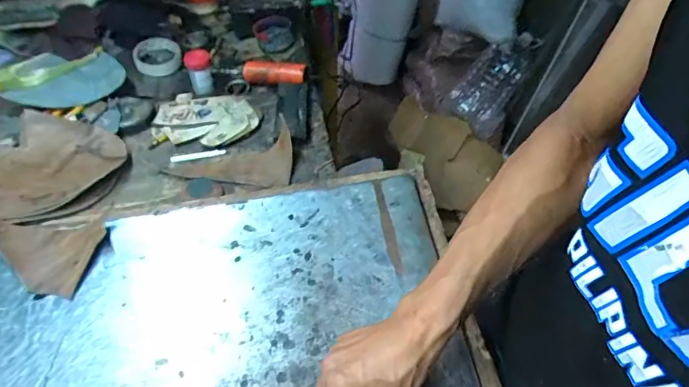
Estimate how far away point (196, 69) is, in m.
0.794
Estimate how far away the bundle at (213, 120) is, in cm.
73.3
